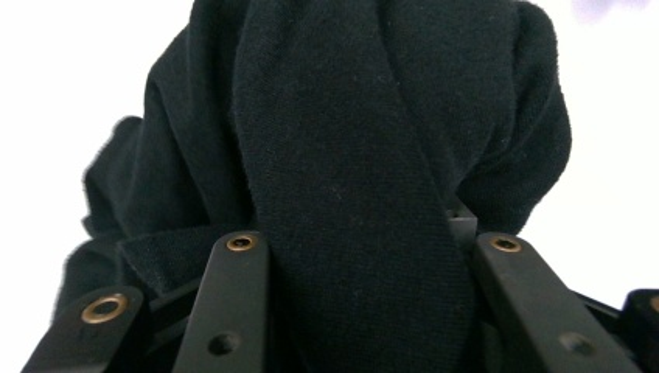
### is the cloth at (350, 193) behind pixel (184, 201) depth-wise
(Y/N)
N

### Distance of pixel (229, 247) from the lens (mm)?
I'd estimate 74 millimetres.

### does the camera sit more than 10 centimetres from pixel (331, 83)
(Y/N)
N

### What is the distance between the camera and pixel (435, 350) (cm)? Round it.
Maybe 6 centimetres.

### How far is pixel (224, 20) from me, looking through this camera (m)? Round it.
0.09 metres, roughly.

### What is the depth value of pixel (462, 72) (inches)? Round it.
That's 3 inches.

